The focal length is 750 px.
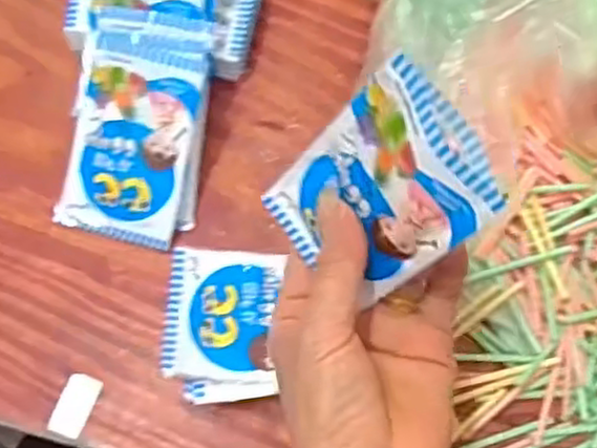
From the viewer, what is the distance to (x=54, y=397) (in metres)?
0.396

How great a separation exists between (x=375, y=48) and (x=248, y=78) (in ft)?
0.333

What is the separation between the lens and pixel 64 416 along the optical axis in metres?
0.390

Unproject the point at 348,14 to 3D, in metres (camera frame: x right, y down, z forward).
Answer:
(0.032, -0.128, 0.486)

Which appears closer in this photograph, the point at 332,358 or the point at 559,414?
the point at 332,358

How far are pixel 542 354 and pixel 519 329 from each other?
19mm

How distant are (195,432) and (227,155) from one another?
16.2 centimetres

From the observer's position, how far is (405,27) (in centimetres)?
39.9

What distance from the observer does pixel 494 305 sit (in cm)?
40.0

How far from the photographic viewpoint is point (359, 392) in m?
0.275

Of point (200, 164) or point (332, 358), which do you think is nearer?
point (332, 358)

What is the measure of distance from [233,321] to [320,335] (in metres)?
0.104

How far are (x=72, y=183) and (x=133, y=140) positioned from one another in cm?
4.6

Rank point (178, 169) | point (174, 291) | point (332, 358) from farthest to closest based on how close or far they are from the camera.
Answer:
point (178, 169) > point (174, 291) > point (332, 358)

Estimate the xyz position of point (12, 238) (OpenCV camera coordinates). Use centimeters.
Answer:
(-16.1, 1.0, 43.0)

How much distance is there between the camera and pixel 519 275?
409 mm

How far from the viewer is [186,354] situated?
366 millimetres

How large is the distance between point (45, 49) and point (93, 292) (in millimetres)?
162

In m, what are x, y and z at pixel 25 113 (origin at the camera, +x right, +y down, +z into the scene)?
(-0.162, -0.064, 0.466)

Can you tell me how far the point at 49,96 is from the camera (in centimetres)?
47.0

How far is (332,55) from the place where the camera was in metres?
0.474

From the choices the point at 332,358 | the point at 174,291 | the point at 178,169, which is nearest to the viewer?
the point at 332,358
